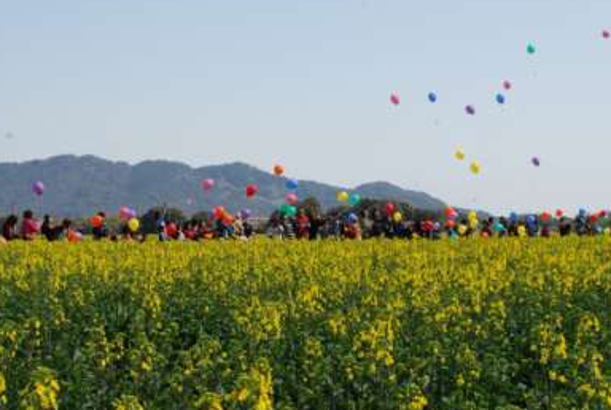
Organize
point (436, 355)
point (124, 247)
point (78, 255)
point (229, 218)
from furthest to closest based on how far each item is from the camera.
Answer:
point (229, 218), point (124, 247), point (78, 255), point (436, 355)

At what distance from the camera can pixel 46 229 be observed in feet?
123

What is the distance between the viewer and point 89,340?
12.3 meters

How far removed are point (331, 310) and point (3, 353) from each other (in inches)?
207

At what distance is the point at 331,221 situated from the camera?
52505 millimetres

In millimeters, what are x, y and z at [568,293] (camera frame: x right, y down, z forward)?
(4343, 1458, 15657)

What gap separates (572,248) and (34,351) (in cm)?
1850

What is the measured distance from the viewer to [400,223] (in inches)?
1936

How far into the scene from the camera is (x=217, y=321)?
1409 cm

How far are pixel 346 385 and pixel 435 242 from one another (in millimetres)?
24848

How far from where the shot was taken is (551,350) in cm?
1036

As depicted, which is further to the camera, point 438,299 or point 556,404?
point 438,299

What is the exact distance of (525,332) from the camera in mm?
12836

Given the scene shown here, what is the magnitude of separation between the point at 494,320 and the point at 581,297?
330 centimetres

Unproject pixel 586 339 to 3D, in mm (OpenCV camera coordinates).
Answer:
(3414, 1636, 11531)

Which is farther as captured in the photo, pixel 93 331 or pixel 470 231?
pixel 470 231

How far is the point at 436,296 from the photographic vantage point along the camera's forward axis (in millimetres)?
14633

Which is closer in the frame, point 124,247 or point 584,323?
point 584,323

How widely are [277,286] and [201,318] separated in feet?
8.45

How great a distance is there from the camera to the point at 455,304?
1332 centimetres

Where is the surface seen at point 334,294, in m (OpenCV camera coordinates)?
(0.48, 1.46, 15.45)

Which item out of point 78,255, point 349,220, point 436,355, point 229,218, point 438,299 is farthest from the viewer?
point 349,220

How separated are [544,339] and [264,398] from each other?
497 centimetres
